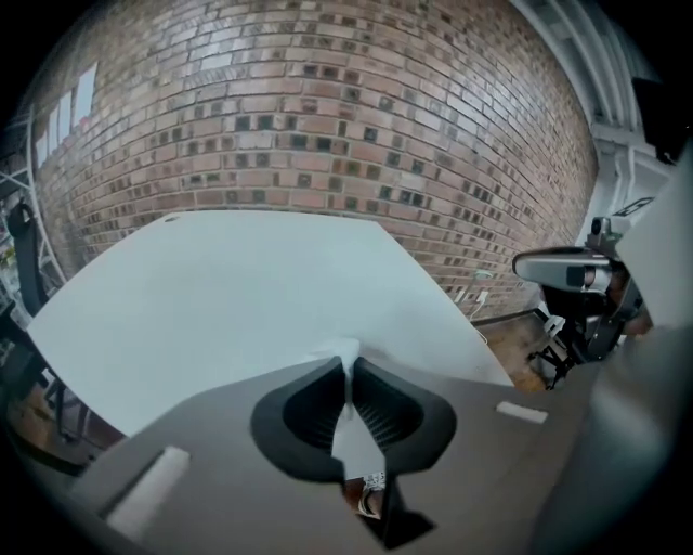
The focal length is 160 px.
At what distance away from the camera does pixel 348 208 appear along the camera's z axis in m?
0.56

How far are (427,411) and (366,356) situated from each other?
0.349 feet

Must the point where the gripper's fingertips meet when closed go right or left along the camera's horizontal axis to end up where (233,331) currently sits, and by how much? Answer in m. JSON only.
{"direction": "left", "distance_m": 0.120}

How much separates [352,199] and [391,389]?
1.905 feet

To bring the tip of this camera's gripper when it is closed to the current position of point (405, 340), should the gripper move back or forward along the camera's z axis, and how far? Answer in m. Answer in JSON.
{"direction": "forward", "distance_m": 0.056}

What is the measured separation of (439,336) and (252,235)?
1.282 feet

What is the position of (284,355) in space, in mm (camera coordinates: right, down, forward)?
(-55, 69, 132)

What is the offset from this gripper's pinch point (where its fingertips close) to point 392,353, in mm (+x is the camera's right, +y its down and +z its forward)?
(38, 23, 40)

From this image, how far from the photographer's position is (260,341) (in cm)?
13.7

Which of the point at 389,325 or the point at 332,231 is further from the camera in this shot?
the point at 332,231

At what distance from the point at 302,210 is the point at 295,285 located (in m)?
0.42

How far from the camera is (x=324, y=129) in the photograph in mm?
401

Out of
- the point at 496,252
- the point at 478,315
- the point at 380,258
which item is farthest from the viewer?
the point at 478,315

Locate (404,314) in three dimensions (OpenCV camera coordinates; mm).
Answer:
(74, 48, 200)

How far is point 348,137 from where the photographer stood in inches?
16.70

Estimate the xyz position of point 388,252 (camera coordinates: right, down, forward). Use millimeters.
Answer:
(95, -57, 361)

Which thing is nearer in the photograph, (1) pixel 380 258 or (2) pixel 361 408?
(2) pixel 361 408

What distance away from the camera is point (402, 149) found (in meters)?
0.46

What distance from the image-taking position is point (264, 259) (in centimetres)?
25.5

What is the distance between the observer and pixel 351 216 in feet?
1.90

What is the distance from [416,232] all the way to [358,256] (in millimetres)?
460

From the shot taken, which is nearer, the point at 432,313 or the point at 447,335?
the point at 447,335

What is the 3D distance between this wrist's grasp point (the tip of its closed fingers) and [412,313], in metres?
0.12

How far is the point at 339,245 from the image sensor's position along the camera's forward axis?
34.7 centimetres

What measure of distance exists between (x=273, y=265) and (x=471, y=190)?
2.721ft

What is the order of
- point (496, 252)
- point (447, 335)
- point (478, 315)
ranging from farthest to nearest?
point (478, 315) > point (496, 252) > point (447, 335)

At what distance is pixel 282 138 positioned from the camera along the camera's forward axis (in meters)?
0.40
